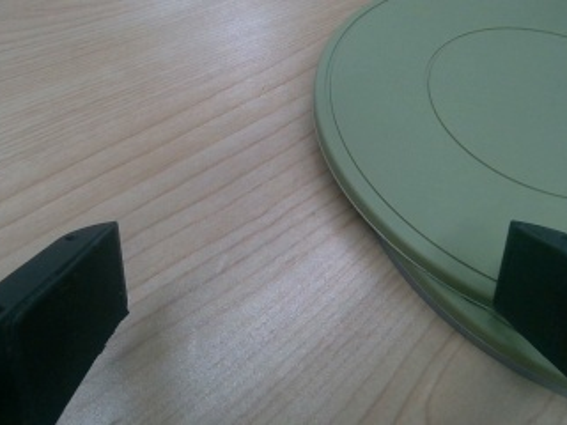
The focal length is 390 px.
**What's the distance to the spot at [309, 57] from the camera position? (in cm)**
About 17.0 cm

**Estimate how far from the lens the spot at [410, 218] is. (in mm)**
About 100 mm

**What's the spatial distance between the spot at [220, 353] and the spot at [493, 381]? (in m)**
About 0.074 m

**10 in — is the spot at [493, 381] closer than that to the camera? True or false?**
True

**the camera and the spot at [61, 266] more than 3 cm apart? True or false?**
True

